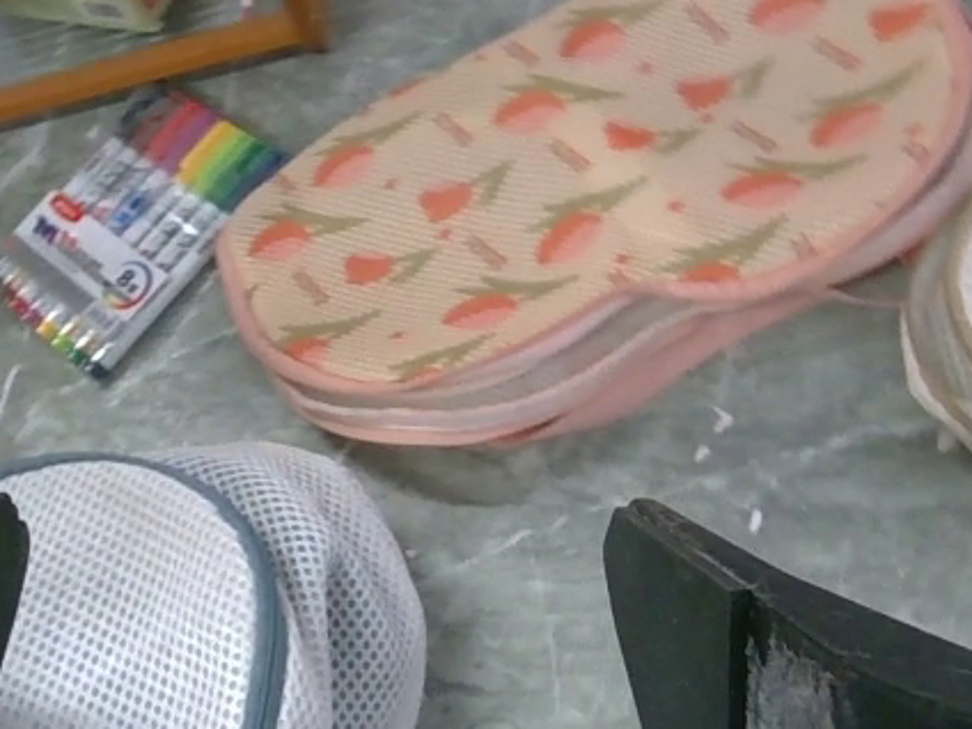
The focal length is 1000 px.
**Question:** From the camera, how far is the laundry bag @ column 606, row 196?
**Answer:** Roughly 39.5 cm.

